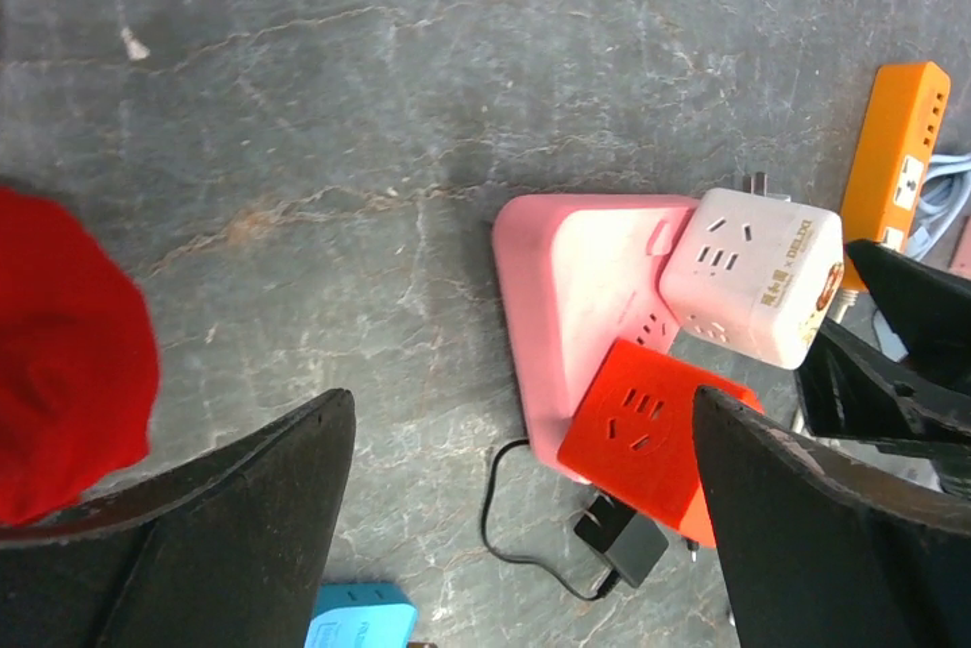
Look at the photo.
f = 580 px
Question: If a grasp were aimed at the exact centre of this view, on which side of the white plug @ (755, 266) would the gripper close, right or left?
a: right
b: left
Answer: b: left

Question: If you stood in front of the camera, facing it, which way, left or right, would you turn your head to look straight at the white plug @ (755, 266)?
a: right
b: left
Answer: b: left

